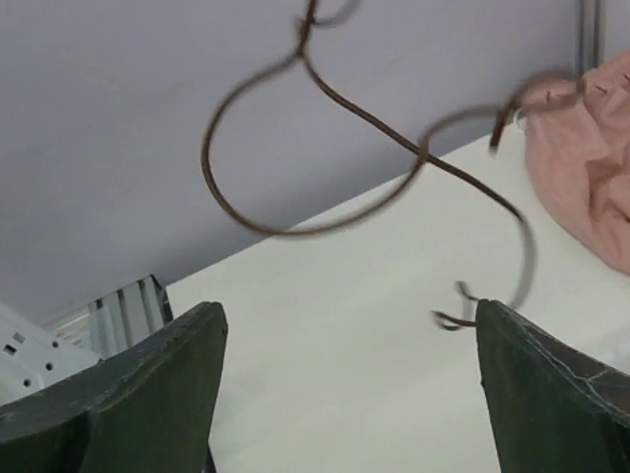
**distance pixel <536, 277> and pixel <533, 67>
[inches] Use a full sentence.**
Measured point to point, pixel <536, 277> and pixel <533, 67> are 15.6 inches apart.

**Determine the distance from pixel <7, 255> to pixel <528, 7>. [inches] Use a full sentence.**
The Euclidean distance from pixel <7, 255> to pixel <528, 7> measures 29.7 inches.

**What's the distance between pixel <305, 286> and pixel <366, 384>? [inches] Use a full sentence.**
Going straight from pixel <305, 286> to pixel <366, 384> covers 6.6 inches.

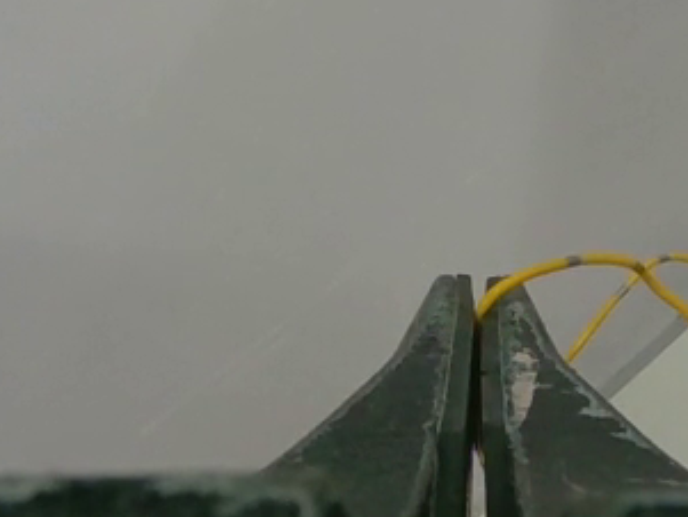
**distance pixel <165, 195> and pixel <401, 497>
[inches] Use a full sentence.**
Measured point to point, pixel <165, 195> and pixel <401, 497> are 23.4 inches apart.

**Determine the distance from pixel <140, 172> to pixel <501, 56>. [inches] Use a full sentence.**
The Euclidean distance from pixel <140, 172> to pixel <501, 56> measures 10.7 inches.

**What's the distance between pixel <664, 316> and pixel <558, 444>? [inches] Use a full sentence.**
Going straight from pixel <664, 316> to pixel <558, 444> covers 32.7 inches.

